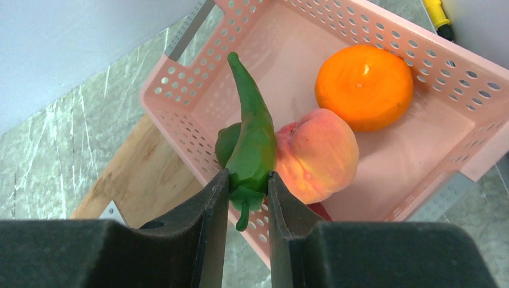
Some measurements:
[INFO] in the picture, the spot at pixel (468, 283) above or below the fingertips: Below
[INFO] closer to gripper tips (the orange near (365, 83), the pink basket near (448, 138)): The orange
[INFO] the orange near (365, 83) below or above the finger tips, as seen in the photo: Above
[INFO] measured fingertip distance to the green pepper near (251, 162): 0.8 cm
